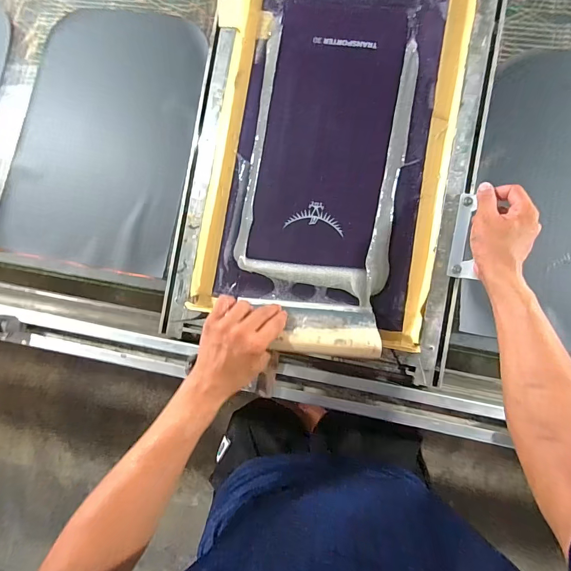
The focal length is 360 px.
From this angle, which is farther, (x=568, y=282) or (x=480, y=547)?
(x=568, y=282)

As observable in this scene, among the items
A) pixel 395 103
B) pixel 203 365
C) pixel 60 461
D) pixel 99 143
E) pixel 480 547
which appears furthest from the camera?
pixel 60 461

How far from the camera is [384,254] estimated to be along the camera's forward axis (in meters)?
0.550

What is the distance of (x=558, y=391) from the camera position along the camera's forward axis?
0.358m

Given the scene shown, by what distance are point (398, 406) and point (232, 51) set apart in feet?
1.980

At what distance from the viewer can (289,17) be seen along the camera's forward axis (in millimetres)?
553

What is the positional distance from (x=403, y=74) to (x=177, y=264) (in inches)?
17.92

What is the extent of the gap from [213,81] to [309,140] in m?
0.177

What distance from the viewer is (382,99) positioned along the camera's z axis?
21.38 inches

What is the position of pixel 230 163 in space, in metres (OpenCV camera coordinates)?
(-0.090, -0.201, 0.574)

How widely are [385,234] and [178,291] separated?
33.1cm

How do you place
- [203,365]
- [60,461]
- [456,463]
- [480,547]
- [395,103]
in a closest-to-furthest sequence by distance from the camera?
1. [480,547]
2. [203,365]
3. [395,103]
4. [456,463]
5. [60,461]

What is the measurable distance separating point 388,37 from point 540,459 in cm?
57.8

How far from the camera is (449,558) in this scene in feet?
1.039

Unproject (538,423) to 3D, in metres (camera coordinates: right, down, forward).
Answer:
(0.238, 0.128, 0.354)

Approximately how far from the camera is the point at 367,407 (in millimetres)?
544

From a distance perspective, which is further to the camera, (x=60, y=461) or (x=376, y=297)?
(x=60, y=461)

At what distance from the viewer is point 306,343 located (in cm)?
45.2

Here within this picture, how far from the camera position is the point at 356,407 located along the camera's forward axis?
0.546 meters

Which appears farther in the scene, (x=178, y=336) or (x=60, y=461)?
(x=60, y=461)

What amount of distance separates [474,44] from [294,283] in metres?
0.434

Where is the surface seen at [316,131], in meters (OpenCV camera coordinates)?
(0.048, -0.244, 0.556)

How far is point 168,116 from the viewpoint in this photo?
0.608 metres
